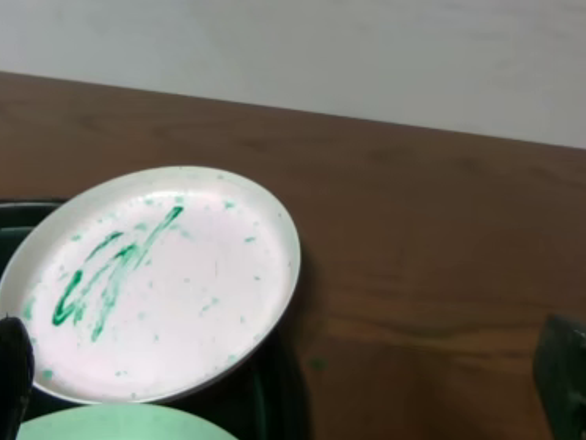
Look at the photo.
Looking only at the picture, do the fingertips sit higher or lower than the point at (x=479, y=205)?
lower
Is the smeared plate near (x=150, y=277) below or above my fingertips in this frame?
above
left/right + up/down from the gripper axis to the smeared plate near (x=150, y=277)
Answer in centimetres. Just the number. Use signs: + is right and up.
(-8.0, -12.5)
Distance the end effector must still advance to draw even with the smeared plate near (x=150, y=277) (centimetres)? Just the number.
19.7
